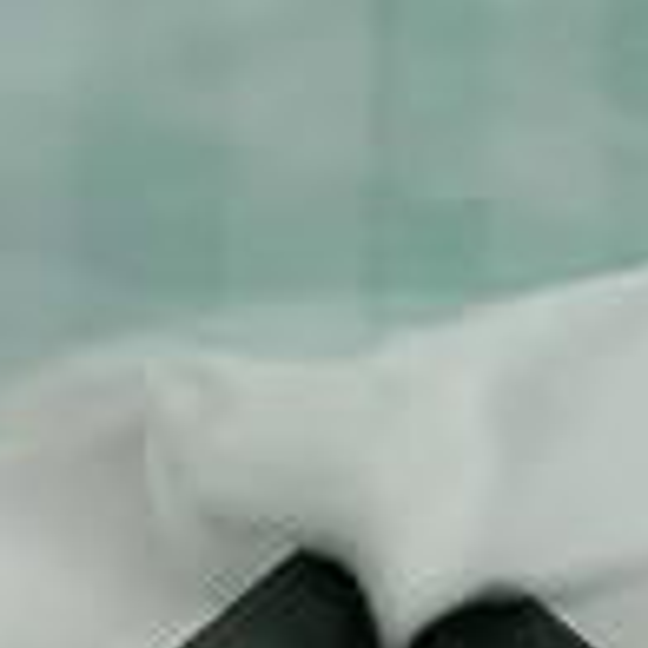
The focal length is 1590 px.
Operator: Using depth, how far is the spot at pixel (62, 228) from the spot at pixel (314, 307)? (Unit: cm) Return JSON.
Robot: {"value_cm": 6.6}
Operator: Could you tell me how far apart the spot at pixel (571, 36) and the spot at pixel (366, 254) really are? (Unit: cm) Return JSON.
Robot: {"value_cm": 10.0}
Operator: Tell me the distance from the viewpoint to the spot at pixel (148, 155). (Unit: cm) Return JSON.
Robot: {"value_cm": 37.1}
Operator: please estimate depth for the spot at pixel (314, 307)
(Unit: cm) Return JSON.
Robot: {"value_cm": 38.7}
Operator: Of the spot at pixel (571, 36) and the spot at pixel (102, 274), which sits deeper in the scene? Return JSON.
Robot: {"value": "spot at pixel (571, 36)"}
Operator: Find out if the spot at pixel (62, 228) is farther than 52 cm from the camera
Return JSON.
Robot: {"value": false}
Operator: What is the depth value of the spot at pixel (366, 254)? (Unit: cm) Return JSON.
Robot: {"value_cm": 39.8}
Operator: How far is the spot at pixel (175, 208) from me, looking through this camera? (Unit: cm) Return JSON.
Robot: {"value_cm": 37.2}
